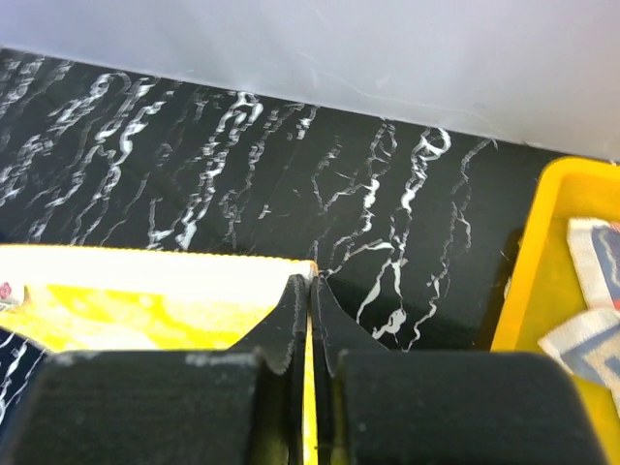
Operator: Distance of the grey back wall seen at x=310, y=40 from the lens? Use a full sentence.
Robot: The z-distance from the camera to the grey back wall seen at x=310, y=40 is 0.328 m.
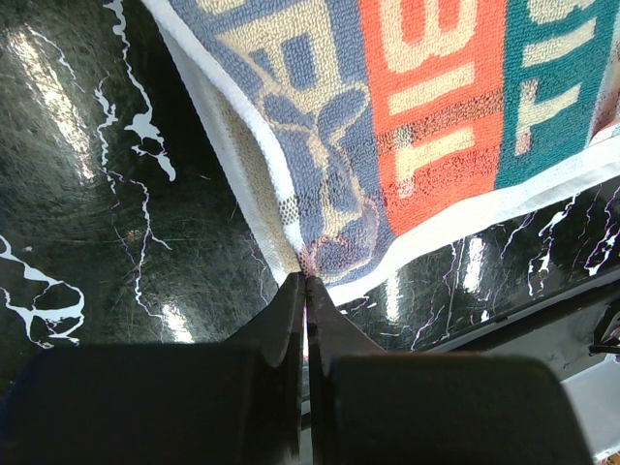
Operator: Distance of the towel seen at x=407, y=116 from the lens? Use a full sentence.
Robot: The z-distance from the camera to the towel seen at x=407, y=116 is 0.154 m.
